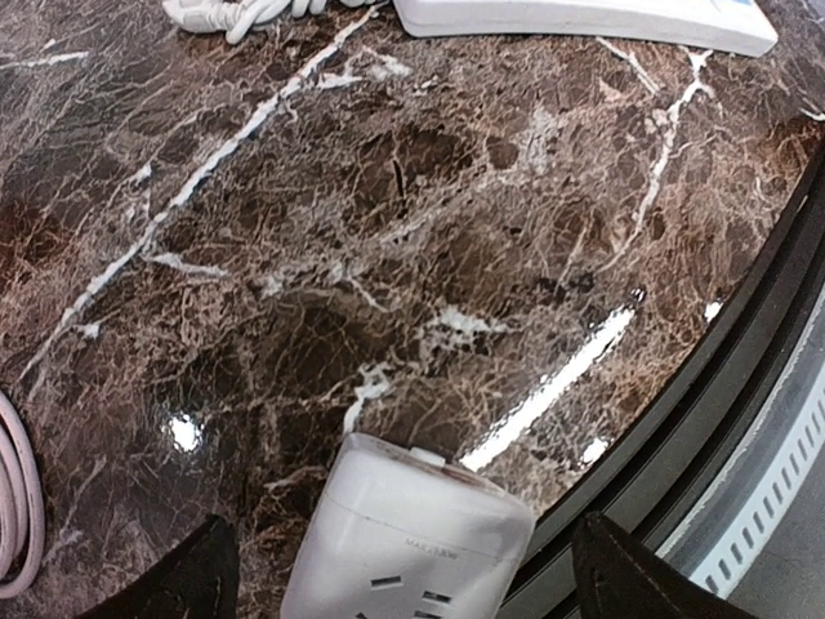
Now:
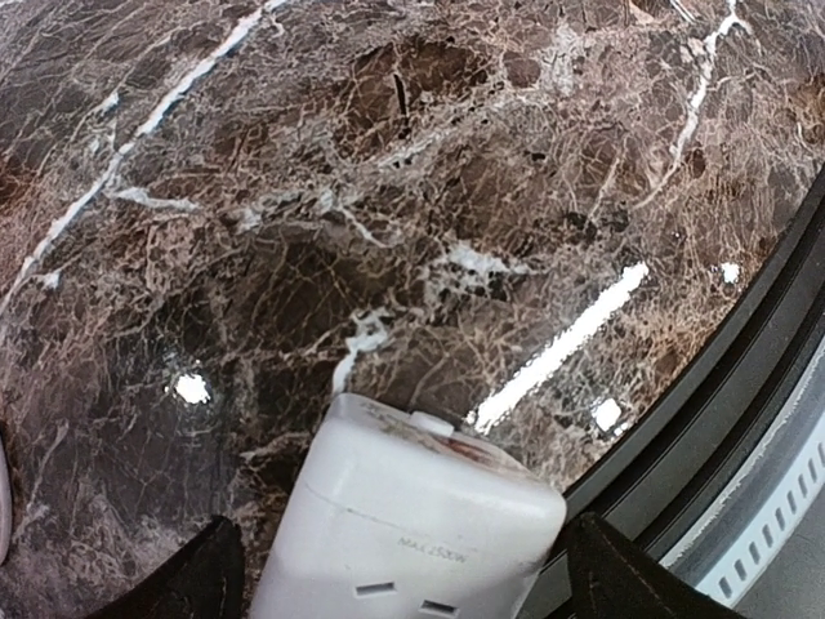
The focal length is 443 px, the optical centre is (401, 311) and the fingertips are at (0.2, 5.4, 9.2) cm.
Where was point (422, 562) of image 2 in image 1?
[422, 559]
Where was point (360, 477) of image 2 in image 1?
[375, 492]
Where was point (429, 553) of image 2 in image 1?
[428, 552]
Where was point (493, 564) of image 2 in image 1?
[479, 561]
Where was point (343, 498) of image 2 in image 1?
[362, 508]
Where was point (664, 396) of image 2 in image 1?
[628, 431]
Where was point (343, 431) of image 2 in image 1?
[360, 457]
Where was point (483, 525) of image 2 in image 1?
[471, 530]
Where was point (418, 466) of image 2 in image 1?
[419, 483]
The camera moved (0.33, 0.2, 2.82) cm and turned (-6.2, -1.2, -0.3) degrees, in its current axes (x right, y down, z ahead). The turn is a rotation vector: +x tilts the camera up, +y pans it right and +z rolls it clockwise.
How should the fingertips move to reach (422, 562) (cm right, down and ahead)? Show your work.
Match in image 1: (422, 559)
Lens distortion: noticeable, but triangulation still works here
With the camera's turn undone = (422, 559) rotated by (6.2, 1.2, 0.3) degrees = (429, 500)
Shift in y = 500 − 562 = -62 px
Pixels from centre = 500 − 311 = 189 px
Depth = (focal length × move down − pixels from centre × move ahead) / shift = (443 × 0.2 − 189 × 2.82) / (-62) = (88.6 − 532.98) / (-62) = -444.38 / (-62) = 7.2 cm
Right of the camera ≈ 0.4 cm
Down from the camera ≈ 4.6 cm
Offset = (right, down, depth) − fingertips = (0.4, 4.6, 7.2) − (0.2, 5.4, 9.2) = (0.2, -0.8, -2.0) cm
Between the fingers? maybe
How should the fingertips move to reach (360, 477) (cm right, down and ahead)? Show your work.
Match in image 1: (375, 492)
Lens distortion: too large to triangulate
Estimated depth ≈ 7.7 cm
Right of the camera ≈ -0.8 cm
Down from the camera ≈ 3.0 cm
Offset = (right, down, depth) − fingertips = (-0.8, 3.0, 7.7) − (0.2, 5.4, 9.2) = (-1.0, -2.4, -1.5) cm
Between the fingers? no
